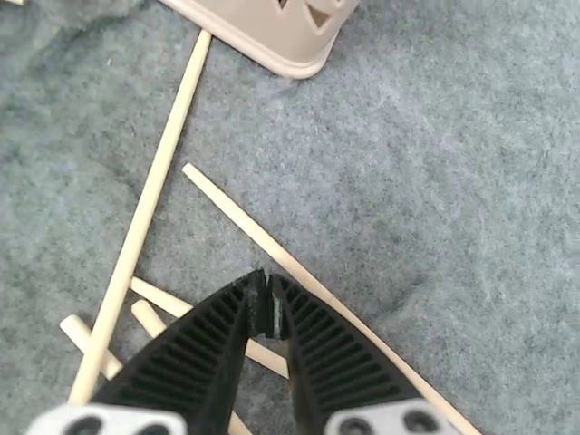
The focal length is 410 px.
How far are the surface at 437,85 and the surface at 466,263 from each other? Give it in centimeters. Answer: 9.2
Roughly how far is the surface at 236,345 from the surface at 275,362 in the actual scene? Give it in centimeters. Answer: 5.2
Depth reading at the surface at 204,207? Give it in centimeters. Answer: 15.6
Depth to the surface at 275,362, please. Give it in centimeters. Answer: 15.0
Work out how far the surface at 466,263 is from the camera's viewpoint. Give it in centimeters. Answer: 19.7
